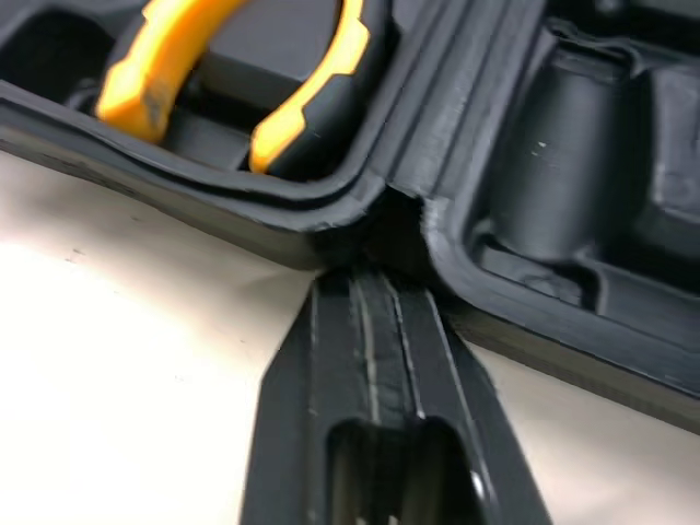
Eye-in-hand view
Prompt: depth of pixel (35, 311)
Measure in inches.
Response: 4.3

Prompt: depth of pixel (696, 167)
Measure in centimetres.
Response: 8.6

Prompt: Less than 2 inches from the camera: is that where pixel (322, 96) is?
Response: No.

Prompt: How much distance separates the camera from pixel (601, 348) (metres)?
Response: 0.067

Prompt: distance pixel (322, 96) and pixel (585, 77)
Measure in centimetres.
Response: 8.1

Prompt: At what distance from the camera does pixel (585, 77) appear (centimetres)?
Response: 11.9

